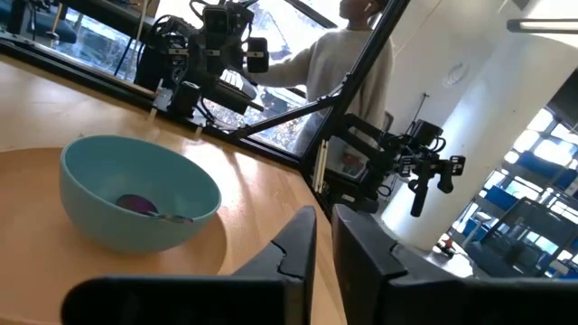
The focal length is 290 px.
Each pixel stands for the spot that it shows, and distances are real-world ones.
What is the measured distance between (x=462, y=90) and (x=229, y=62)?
310.8 cm

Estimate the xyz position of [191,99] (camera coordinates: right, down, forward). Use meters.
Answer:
(-0.240, -0.158, 0.702)

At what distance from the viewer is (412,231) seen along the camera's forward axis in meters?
3.082

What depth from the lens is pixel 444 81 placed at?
2918mm

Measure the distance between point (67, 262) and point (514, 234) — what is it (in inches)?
145.54

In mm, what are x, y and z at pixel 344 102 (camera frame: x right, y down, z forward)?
(142, -169, 783)

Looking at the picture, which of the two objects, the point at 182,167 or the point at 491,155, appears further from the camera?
the point at 491,155

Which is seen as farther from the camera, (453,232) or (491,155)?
(453,232)

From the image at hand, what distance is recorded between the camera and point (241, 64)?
1.876ft

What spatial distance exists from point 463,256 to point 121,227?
3.358m

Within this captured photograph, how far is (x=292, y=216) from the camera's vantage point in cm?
56.4

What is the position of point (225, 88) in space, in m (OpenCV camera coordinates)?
(-0.237, -0.277, 1.044)

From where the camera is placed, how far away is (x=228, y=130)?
2.566ft

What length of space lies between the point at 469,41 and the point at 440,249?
2.117 m

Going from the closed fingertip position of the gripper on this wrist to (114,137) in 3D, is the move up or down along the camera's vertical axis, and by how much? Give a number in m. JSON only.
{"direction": "up", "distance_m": 0.050}

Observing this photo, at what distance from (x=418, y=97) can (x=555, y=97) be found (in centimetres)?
140.2

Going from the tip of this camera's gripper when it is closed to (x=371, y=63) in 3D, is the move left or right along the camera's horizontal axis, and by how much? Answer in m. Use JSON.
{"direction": "right", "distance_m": 0.186}

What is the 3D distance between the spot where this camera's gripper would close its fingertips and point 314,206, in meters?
0.569

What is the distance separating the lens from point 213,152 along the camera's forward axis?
0.664 meters

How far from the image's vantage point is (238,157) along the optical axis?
0.714m

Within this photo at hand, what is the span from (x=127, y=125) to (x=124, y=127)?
0.056 ft

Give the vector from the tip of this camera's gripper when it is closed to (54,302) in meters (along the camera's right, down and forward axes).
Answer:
(-0.185, 0.082, 0.104)

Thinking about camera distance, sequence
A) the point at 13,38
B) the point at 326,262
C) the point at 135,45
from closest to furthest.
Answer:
1. the point at 326,262
2. the point at 13,38
3. the point at 135,45

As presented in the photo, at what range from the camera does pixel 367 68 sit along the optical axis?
0.719m

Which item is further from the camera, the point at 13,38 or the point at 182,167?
the point at 13,38

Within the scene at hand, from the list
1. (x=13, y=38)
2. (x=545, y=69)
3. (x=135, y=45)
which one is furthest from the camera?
(x=545, y=69)

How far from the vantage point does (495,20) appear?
2.760 meters
